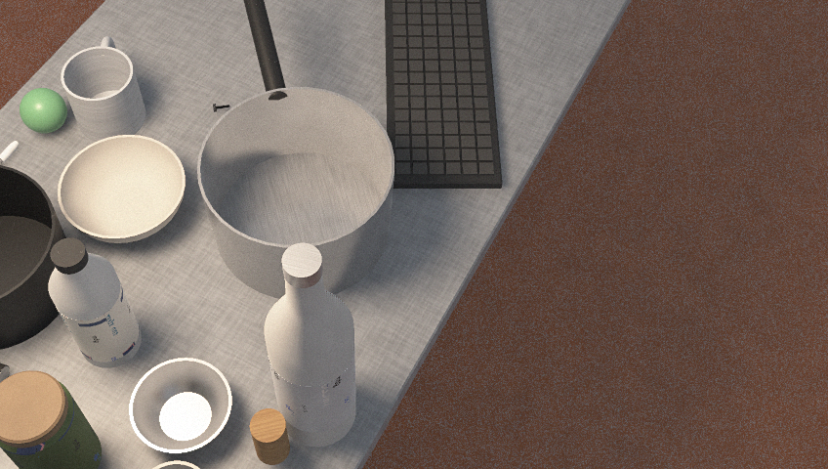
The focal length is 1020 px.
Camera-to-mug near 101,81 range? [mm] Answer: 1200
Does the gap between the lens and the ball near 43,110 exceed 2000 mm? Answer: No.
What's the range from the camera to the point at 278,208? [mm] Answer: 1140
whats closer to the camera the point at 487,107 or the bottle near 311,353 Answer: bottle near 311,353
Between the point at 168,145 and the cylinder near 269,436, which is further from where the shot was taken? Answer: point at 168,145
